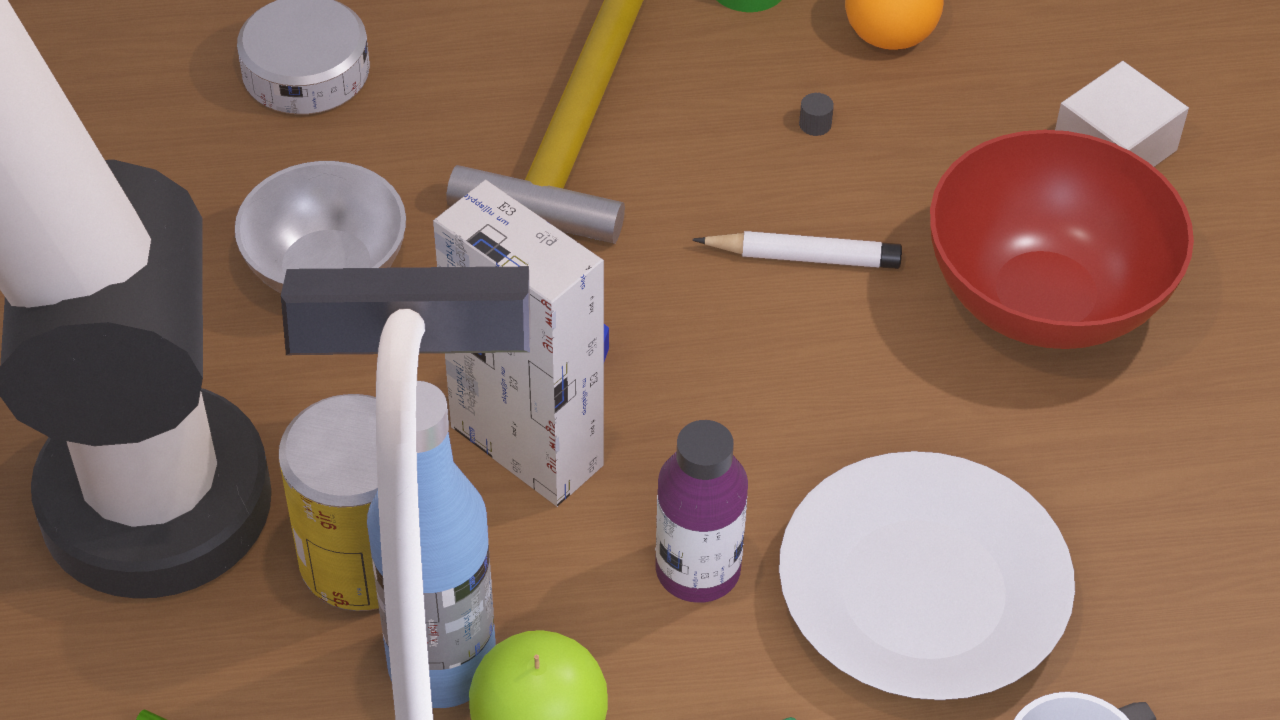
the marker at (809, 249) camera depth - 1.44 m.
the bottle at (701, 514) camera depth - 1.23 m.
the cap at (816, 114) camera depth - 1.51 m.
